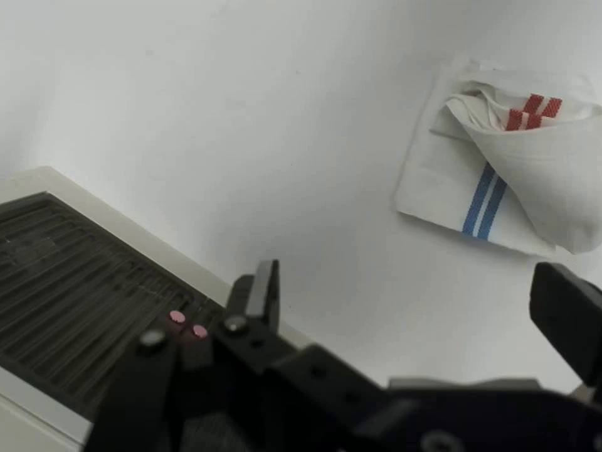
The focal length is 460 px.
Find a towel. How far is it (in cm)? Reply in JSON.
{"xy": [509, 177], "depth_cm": 38.8}
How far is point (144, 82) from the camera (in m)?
0.49
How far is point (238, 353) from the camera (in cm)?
10.5
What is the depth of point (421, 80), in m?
0.47
